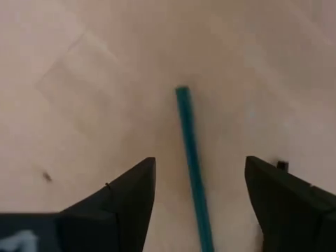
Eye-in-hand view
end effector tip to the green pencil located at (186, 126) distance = 29 millimetres
